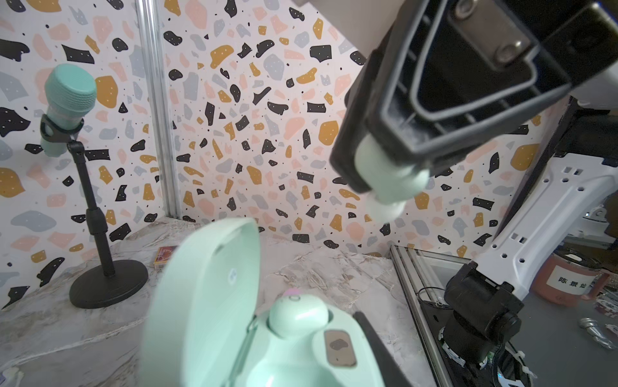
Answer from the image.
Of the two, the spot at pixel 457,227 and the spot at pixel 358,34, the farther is the spot at pixel 457,227.
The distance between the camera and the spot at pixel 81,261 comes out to 0.49 m.
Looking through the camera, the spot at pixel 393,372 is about 0.06 m away.
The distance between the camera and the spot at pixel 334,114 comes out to 0.59 m.
